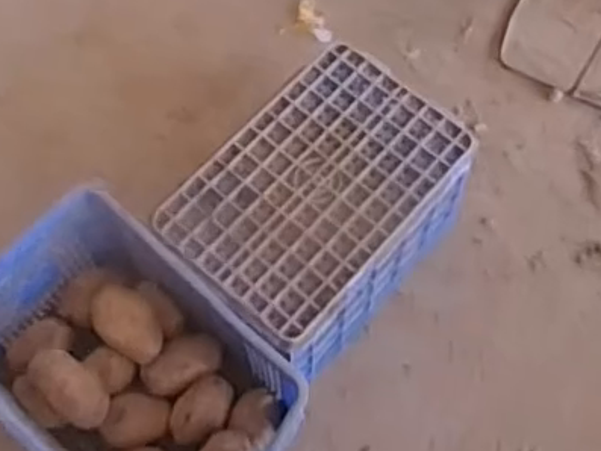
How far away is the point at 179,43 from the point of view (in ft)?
6.195

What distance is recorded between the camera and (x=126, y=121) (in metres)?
1.765

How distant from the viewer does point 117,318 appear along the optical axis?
147.6 cm

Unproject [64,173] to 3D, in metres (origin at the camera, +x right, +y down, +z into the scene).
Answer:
(-0.469, -0.105, 1.698)

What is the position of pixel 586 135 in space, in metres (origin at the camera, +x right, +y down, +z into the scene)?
(0.611, -0.192, 1.782)

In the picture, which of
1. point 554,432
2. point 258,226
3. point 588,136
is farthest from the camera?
point 588,136

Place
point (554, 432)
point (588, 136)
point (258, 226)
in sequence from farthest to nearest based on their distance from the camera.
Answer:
point (588, 136) → point (554, 432) → point (258, 226)

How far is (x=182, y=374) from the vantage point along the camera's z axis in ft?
4.769

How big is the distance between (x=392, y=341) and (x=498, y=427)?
0.801 feet

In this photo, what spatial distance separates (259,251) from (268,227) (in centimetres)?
4.6

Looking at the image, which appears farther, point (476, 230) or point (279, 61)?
point (279, 61)

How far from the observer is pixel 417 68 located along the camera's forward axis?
72.07 inches

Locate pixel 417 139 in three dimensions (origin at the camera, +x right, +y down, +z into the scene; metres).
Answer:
(0.201, -0.147, 1.440)

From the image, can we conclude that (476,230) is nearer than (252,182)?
No

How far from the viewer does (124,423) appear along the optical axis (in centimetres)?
147.6

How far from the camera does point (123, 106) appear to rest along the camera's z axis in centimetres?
178.7

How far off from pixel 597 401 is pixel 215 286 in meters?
0.765

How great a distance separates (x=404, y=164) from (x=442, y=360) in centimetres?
39.5

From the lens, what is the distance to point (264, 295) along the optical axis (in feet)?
4.356

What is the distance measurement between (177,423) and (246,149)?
18.81 inches

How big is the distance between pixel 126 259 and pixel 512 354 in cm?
75.0

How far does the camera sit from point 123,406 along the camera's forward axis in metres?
1.481

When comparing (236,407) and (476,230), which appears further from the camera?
(476,230)
